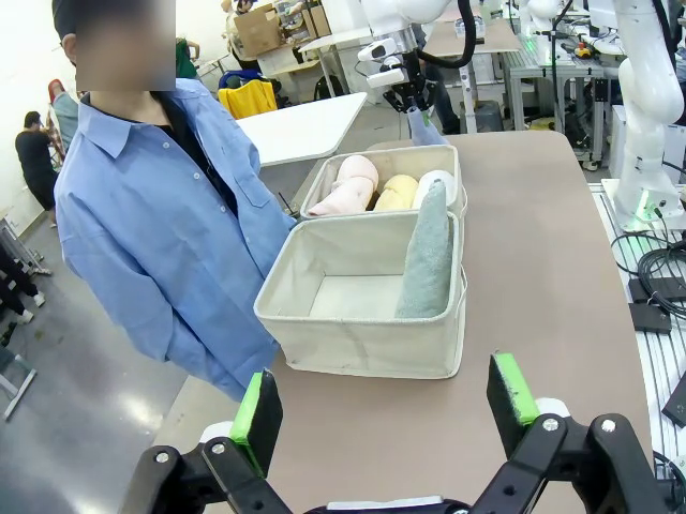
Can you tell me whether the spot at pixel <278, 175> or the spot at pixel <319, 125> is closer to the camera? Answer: the spot at pixel <319, 125>
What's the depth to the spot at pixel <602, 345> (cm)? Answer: ~48.4 cm
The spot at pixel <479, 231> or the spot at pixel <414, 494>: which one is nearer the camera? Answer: the spot at pixel <414, 494>
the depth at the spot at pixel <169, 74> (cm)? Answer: ~49.7 cm
